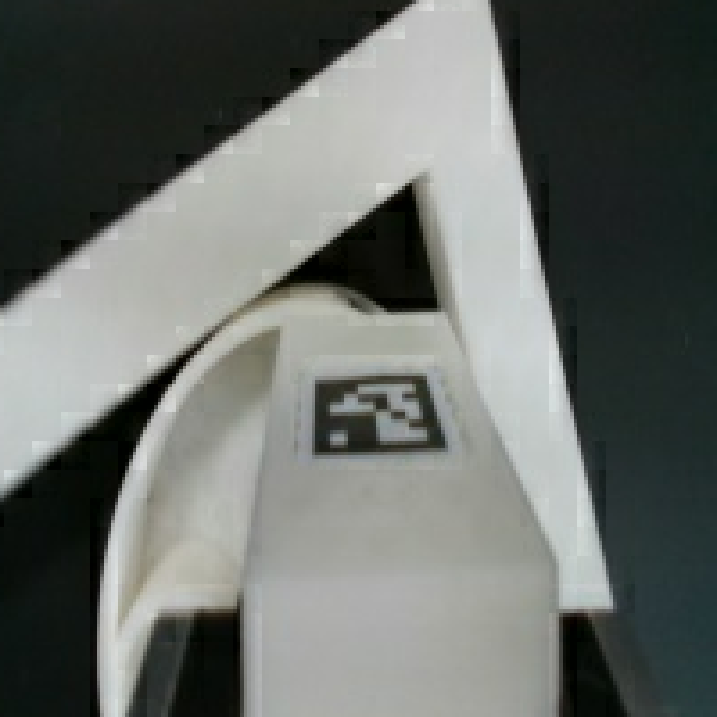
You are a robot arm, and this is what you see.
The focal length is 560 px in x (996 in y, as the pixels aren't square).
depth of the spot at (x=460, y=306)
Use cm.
around 13.3 cm

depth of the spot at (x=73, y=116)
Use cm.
around 15.0 cm

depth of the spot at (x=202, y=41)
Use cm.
around 15.0 cm

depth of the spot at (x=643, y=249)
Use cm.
around 16.4 cm

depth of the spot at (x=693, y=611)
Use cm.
around 17.6 cm

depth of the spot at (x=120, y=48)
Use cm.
around 14.9 cm

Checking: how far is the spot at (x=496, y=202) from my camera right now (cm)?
around 13.1 cm

